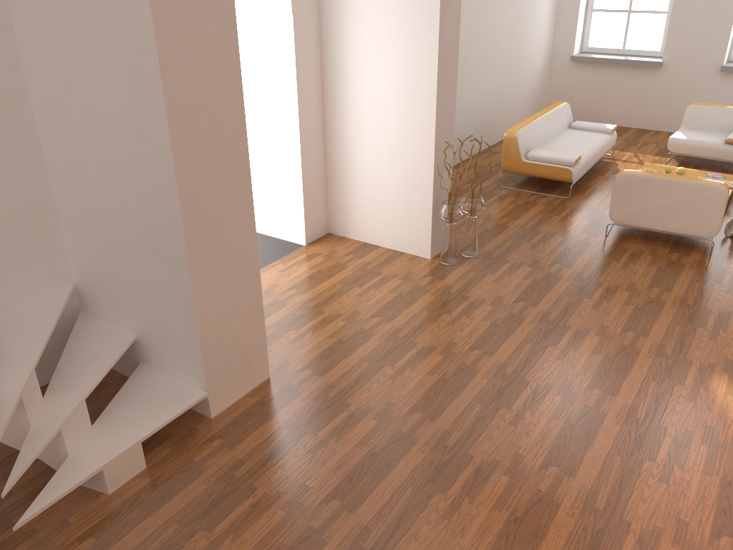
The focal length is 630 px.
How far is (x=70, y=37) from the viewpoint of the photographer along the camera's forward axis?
10.1 ft

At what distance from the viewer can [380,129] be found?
537cm

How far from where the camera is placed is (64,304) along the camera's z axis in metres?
3.72

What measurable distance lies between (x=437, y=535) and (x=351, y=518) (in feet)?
1.32

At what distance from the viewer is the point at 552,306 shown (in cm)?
480

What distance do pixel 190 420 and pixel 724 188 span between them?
459 cm

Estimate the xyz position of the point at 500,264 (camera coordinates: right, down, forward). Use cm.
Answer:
(115, -9, 547)

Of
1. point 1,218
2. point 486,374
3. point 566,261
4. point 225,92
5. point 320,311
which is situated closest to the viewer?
point 225,92

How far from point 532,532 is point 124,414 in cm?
217

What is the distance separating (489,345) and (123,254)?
7.88 ft

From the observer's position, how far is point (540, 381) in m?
3.95

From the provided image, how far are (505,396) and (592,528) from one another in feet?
3.32

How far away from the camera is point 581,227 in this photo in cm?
621

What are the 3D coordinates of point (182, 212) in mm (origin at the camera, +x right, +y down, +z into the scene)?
(-898, -306, 3106)

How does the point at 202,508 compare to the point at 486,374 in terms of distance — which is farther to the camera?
the point at 486,374

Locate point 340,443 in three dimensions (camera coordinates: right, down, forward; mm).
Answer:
(-142, 919, 3459)

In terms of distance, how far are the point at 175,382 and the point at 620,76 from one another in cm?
861

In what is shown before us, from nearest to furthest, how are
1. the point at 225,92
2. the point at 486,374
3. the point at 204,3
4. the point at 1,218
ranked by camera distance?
the point at 204,3
the point at 225,92
the point at 1,218
the point at 486,374

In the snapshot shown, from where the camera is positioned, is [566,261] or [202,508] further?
[566,261]

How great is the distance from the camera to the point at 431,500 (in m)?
3.09

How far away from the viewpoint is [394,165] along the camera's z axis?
5.43 meters

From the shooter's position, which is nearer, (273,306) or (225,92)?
(225,92)

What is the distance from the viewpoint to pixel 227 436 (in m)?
3.52
